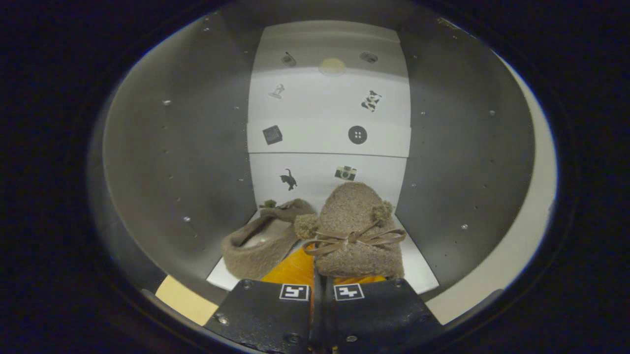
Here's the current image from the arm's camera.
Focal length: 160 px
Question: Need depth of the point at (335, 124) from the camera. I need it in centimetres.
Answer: 31.4 cm

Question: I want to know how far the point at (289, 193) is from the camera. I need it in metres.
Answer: 0.370 m

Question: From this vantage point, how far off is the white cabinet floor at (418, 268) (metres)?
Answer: 0.194 m

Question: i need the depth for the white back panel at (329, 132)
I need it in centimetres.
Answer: 32.0 cm

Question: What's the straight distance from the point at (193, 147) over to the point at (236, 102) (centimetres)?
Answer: 15.7 cm

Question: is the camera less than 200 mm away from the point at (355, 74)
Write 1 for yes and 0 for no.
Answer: 0

